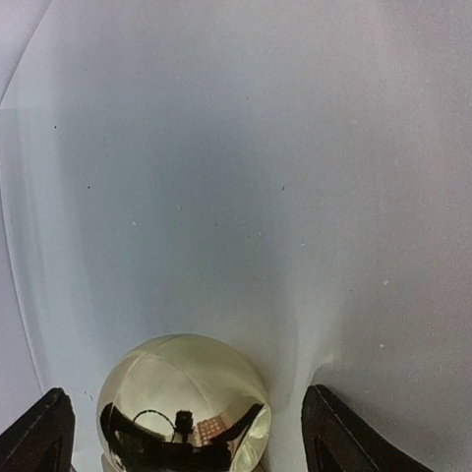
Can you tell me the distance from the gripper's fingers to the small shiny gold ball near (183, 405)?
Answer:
Approximately 0.011 m.
